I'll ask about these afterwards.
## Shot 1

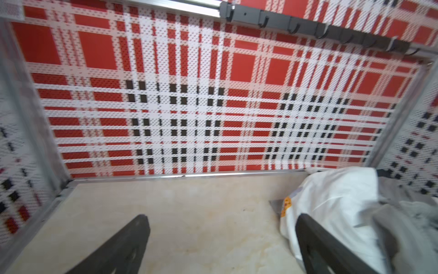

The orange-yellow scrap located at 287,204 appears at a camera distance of 39.5 centimeters.
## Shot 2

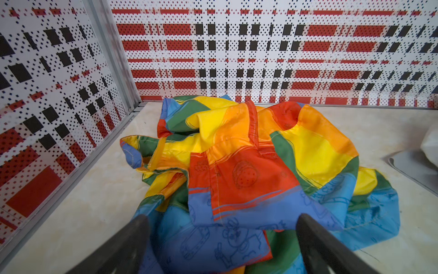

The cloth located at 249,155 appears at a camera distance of 15.9 centimeters.
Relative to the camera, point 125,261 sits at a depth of 7.8 centimeters.
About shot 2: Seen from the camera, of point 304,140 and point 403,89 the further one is point 403,89.
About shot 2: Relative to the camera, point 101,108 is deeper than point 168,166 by 22.3 centimeters.
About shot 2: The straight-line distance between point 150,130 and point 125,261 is 30.3 centimeters.
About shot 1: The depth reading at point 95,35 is 35.0 centimeters.
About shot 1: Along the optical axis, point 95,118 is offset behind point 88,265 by 37.4 centimeters.
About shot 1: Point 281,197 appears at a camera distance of 49.1 centimeters.
